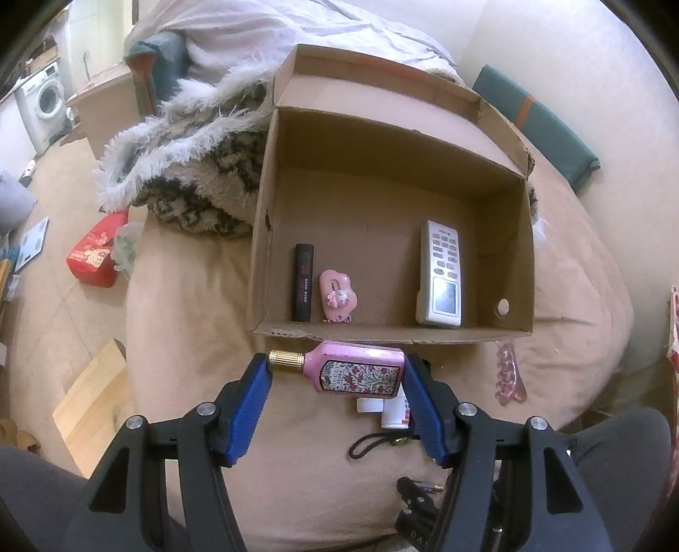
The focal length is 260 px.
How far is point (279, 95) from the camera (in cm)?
18.0
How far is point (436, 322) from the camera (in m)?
0.250
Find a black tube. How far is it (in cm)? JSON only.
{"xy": [304, 281], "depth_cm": 25.9}
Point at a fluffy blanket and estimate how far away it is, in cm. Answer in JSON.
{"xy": [191, 170], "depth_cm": 22.4}
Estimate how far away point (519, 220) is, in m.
0.239
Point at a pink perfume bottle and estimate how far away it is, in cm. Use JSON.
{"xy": [357, 370], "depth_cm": 10.5}
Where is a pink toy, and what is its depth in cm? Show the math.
Position in the image: (338, 296)
Endpoints: (321, 298), (354, 292)
Size in the image = √((354 - 321)² + (298 - 292)²) = 34 px
Physical size ≈ 3.4 cm
Depth = focal length × physical size / size in the image = 260 × 3.4 / 34 = 26.0 cm
